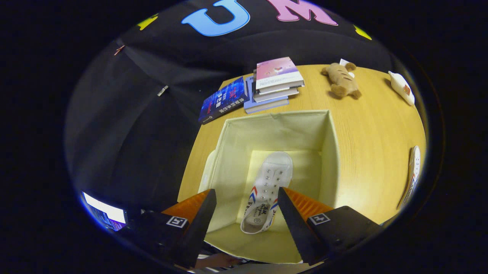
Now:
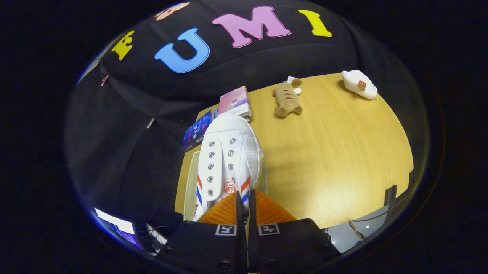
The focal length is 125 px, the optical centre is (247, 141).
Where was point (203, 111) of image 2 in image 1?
[230, 80]
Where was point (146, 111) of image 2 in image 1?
[160, 78]
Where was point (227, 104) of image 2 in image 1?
[269, 70]
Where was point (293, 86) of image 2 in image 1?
[347, 70]
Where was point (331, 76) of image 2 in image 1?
[377, 72]
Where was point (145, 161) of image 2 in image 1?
[150, 134]
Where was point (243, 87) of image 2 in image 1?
[287, 58]
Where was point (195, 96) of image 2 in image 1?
[222, 62]
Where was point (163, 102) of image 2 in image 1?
[181, 69]
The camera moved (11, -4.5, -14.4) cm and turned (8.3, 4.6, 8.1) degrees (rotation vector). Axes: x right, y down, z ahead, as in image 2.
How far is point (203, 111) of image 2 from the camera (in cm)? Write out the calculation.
In image 1: (230, 80)
Lens distortion: too large to triangulate
Estimated depth ~ 91.6 cm
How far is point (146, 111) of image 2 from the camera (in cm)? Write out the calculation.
In image 1: (160, 78)
Lens distortion: too large to triangulate
Estimated depth ~ 78.8 cm
